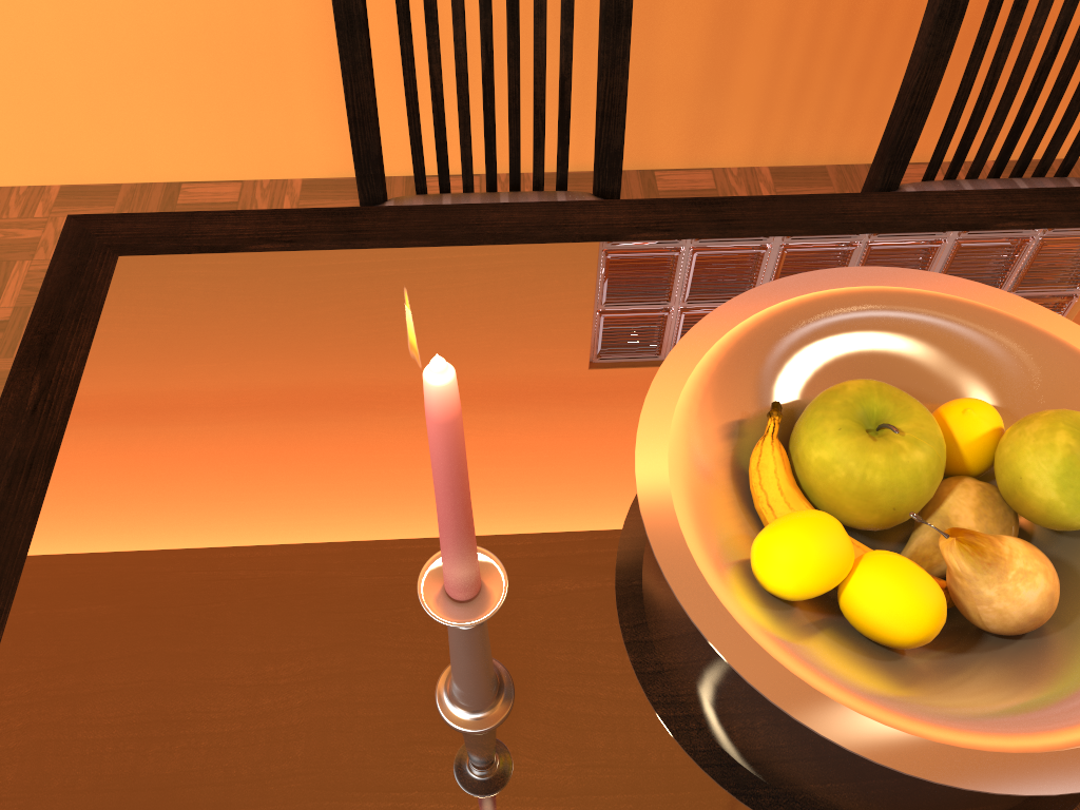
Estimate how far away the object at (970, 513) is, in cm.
54.8
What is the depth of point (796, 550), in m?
0.470
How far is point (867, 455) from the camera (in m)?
0.517
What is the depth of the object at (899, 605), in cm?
49.1
